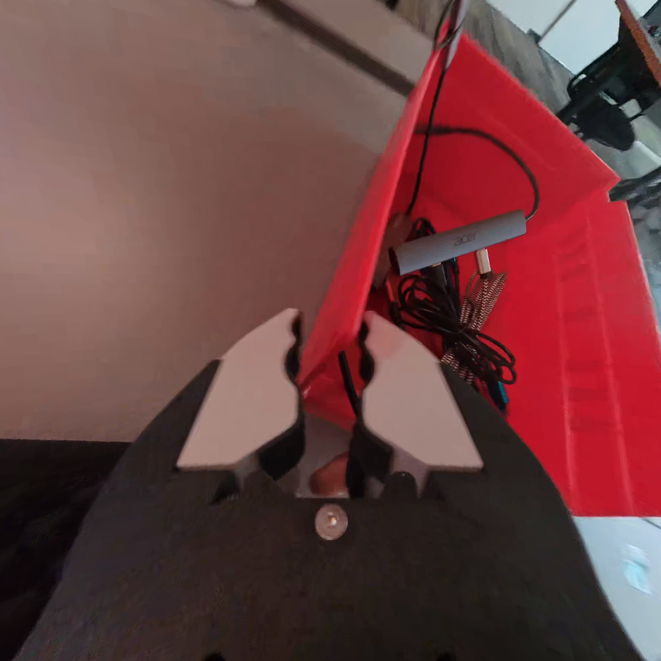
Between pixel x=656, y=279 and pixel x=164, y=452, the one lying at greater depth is pixel x=656, y=279.
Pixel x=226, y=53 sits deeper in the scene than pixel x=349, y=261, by 9.3 cm.
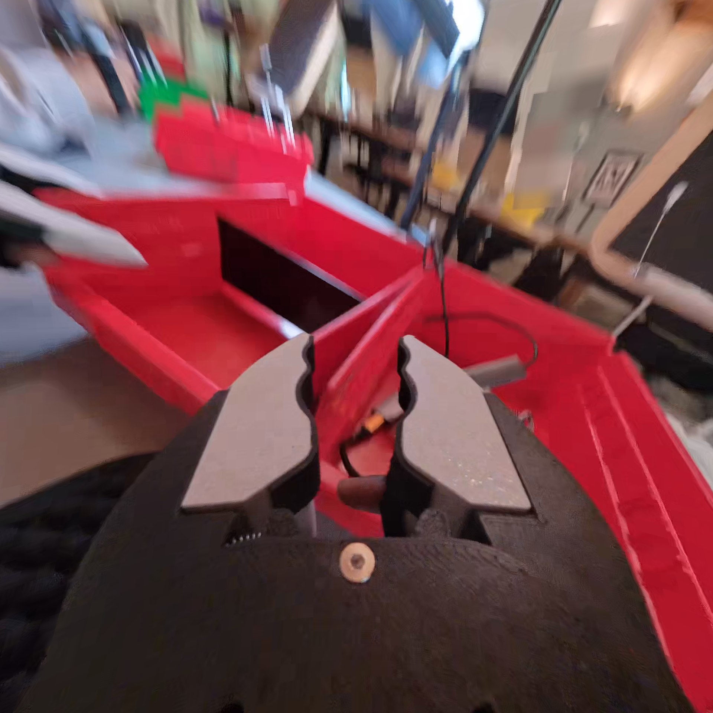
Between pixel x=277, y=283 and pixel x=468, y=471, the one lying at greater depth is pixel x=277, y=283.
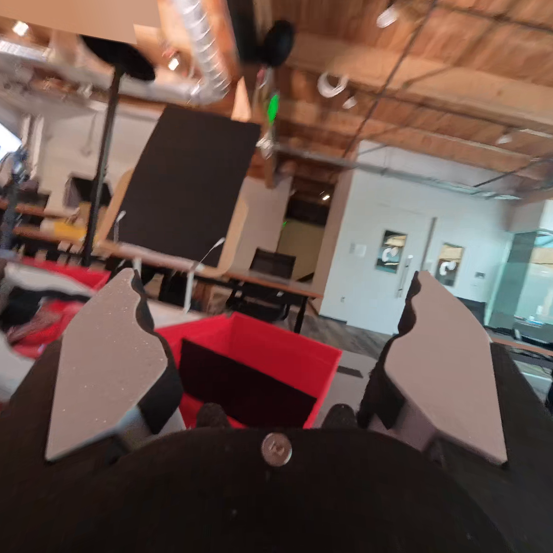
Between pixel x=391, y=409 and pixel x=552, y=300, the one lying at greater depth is pixel x=552, y=300.
